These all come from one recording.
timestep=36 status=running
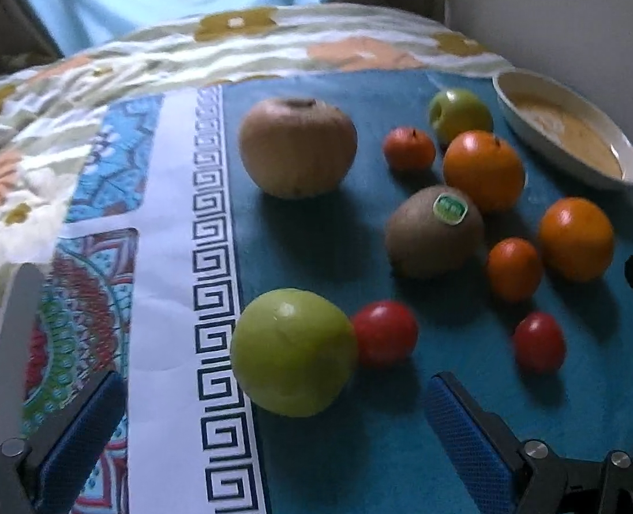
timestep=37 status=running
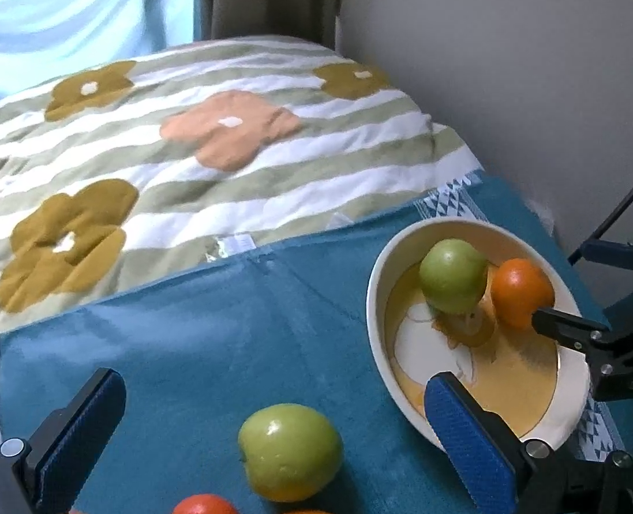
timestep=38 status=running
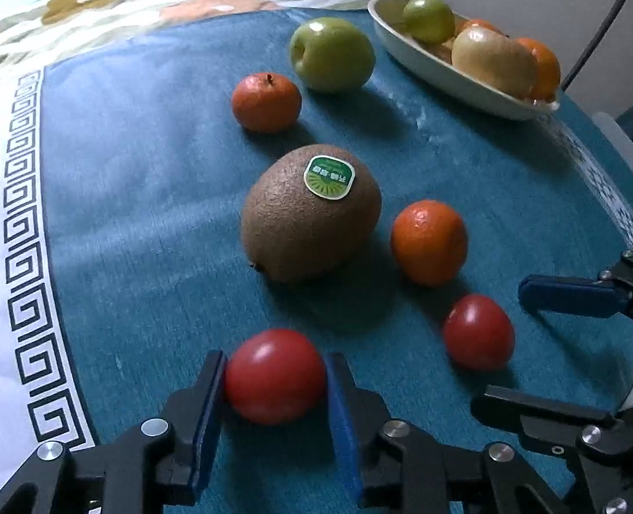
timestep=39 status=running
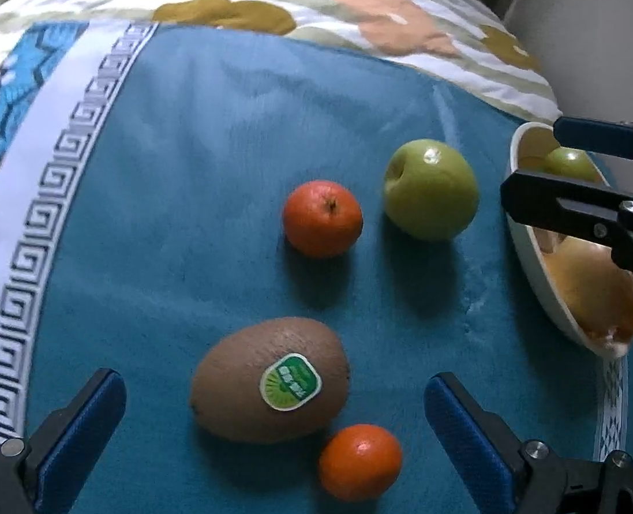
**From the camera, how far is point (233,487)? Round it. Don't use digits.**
Thirteen centimetres.

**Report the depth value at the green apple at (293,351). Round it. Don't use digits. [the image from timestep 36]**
Twelve centimetres.

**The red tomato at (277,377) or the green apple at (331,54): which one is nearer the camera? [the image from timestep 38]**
The red tomato.

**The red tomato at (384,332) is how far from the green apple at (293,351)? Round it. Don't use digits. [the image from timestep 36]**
Five centimetres.

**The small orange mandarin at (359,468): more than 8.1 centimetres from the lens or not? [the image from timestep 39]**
Yes.

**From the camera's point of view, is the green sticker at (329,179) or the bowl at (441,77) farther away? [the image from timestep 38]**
The bowl.

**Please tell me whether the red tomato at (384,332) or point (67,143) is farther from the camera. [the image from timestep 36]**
Point (67,143).

